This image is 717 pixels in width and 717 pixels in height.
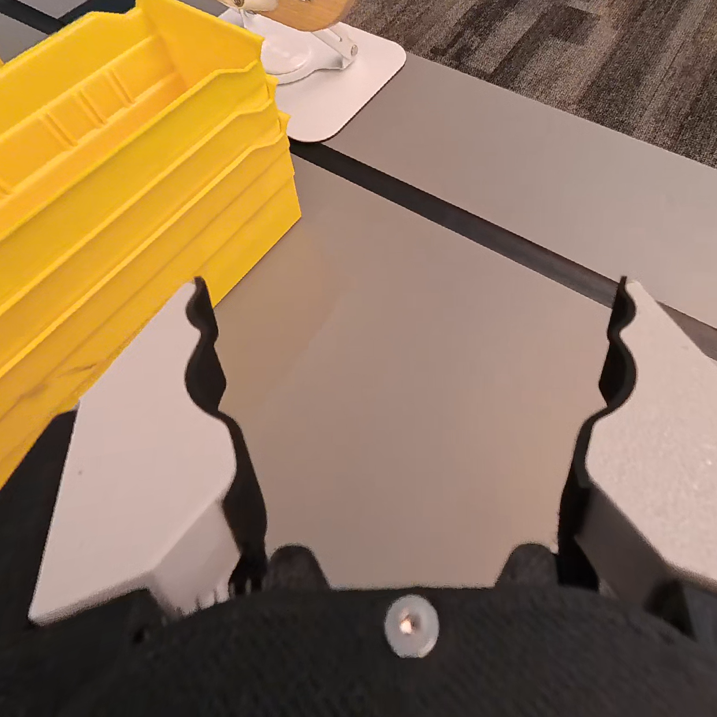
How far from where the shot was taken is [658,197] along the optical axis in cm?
35.0

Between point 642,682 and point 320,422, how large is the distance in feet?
0.927

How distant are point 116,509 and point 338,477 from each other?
24.2cm

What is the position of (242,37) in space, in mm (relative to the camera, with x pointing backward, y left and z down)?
(-253, 64, -182)

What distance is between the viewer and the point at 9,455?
0.964ft

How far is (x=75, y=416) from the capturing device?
0.090 m

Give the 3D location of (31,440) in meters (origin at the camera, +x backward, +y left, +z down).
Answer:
(-0.299, 0.181, 0.043)

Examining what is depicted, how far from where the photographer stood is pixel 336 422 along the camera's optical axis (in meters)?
0.323

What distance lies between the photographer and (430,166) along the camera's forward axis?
39.5 centimetres

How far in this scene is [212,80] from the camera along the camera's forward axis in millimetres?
241

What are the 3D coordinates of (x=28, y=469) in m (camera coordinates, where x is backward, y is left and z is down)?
(-0.082, 0.050, 0.016)

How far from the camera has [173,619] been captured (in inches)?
2.80

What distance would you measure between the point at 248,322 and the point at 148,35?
20.0 centimetres

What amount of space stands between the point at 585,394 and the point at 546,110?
0.924 feet

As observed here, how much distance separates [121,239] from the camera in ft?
0.853

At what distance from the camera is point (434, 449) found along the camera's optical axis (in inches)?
12.06
